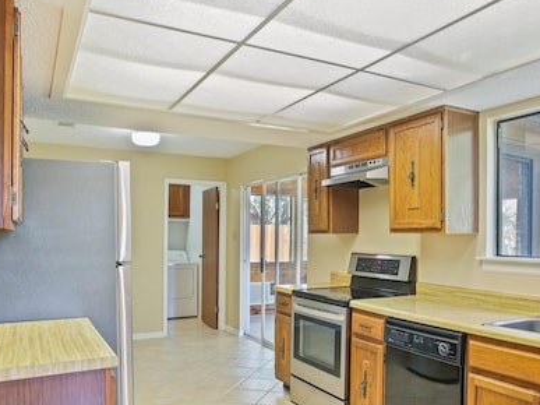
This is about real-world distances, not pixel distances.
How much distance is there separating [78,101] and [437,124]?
223 centimetres

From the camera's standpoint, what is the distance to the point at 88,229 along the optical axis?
276cm

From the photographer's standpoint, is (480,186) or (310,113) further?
(310,113)

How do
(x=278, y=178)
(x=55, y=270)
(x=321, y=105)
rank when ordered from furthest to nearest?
(x=278, y=178) → (x=321, y=105) → (x=55, y=270)

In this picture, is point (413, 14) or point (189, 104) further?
point (189, 104)

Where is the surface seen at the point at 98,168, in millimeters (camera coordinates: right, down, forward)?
(-904, -176, 2801)

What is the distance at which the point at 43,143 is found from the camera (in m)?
5.99

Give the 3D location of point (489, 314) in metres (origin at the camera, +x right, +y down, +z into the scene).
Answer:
(1.23, 0.63, 2.57)

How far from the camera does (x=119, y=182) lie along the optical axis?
283 cm

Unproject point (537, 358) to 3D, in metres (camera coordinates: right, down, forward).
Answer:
(1.14, 0.66, 1.92)

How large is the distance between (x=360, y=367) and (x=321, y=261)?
5.60 feet

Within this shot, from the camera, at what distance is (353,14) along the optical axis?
197 cm

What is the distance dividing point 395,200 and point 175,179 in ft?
12.7

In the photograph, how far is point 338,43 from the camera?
2253mm

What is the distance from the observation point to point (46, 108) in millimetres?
3478

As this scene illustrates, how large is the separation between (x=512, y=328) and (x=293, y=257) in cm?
344

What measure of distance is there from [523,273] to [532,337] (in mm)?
811

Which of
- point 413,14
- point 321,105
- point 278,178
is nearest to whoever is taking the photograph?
point 413,14

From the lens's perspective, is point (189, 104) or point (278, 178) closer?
point (189, 104)

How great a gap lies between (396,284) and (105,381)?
90.8 inches

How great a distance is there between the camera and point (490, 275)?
113 inches

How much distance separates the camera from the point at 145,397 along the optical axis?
4.01 metres

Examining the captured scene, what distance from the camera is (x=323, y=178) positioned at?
409 centimetres
